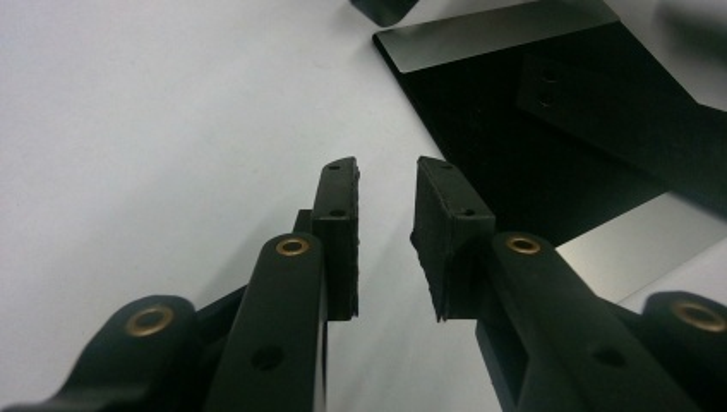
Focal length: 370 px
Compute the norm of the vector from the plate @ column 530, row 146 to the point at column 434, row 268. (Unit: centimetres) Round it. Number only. 11
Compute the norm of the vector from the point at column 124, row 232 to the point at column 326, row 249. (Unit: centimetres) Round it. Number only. 8
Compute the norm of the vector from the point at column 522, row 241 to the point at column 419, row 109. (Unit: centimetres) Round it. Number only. 11
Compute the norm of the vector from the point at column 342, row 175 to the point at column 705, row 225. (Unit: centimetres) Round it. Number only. 18
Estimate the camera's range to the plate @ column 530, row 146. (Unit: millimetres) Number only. 172
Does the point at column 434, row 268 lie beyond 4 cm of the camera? Yes.
